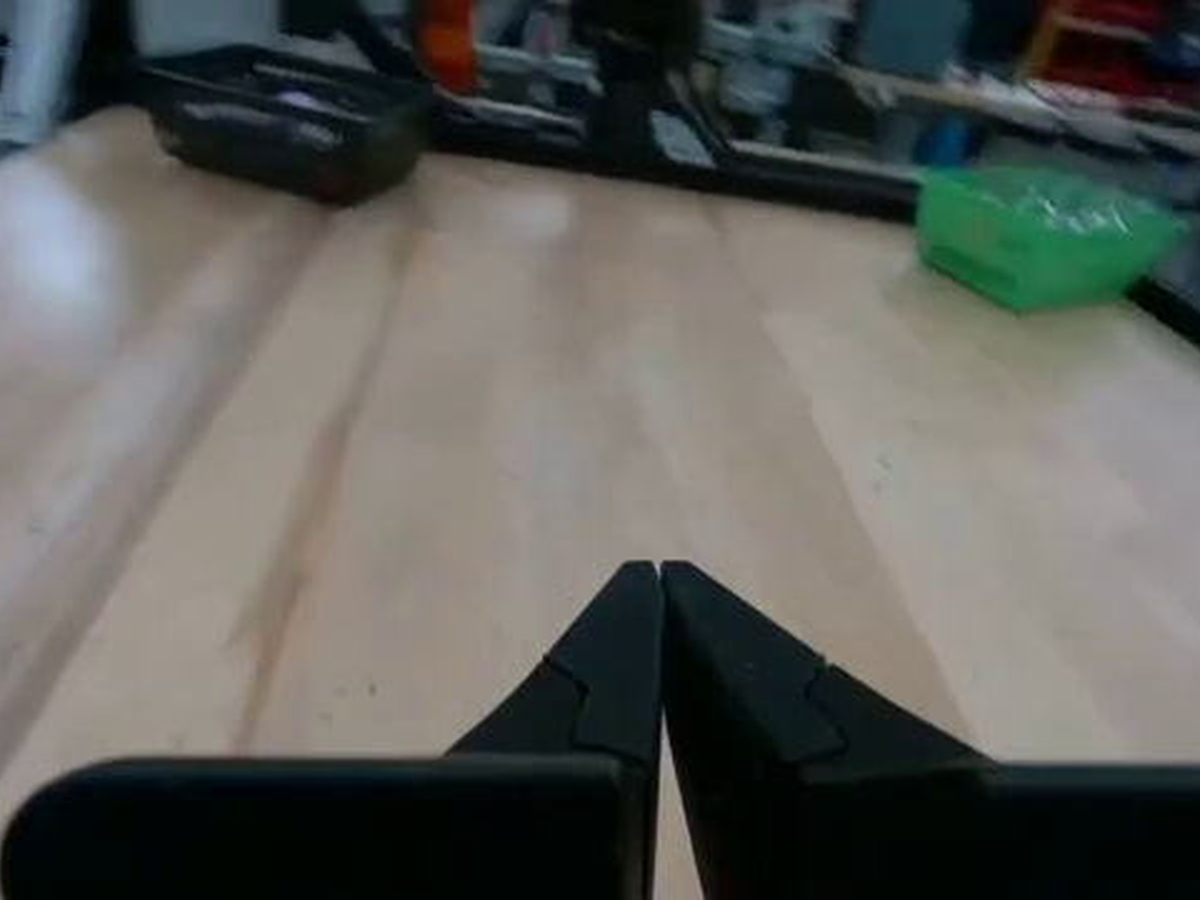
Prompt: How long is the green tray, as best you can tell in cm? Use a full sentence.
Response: In the real world, the longest dimension of the green tray is about 17.3 centimetres.

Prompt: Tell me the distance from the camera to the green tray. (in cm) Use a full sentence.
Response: The green tray has a depth from the camera of 48.4 centimetres.

